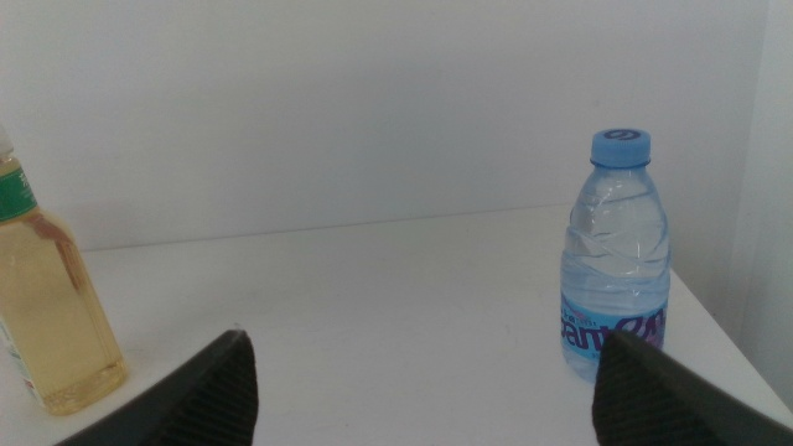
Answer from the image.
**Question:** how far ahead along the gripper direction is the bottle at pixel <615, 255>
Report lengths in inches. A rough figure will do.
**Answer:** 8 inches

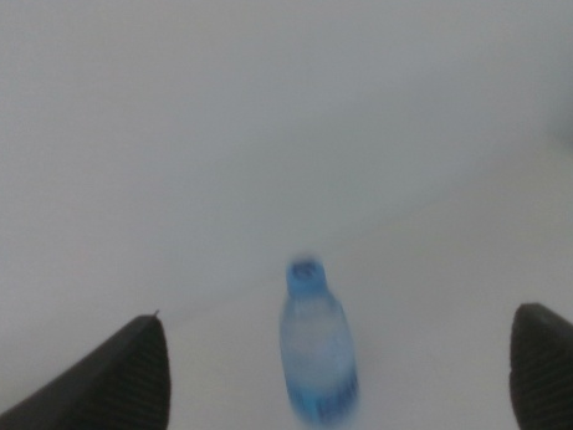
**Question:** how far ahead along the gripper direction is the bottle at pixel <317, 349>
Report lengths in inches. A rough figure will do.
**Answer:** 11 inches

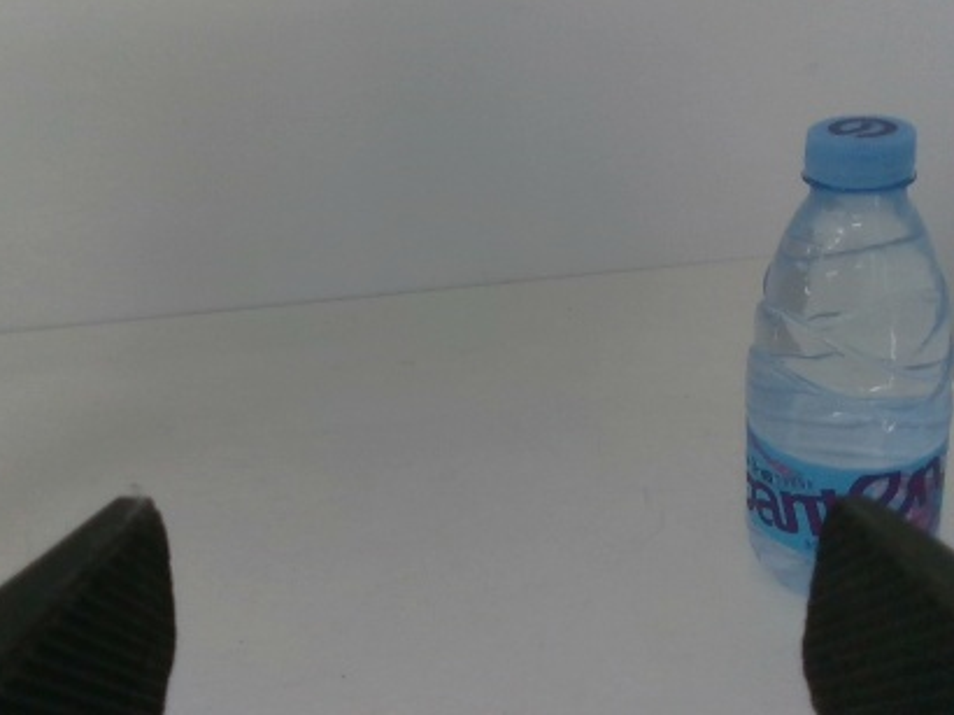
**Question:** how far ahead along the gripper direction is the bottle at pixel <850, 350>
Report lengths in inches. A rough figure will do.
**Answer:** 8 inches

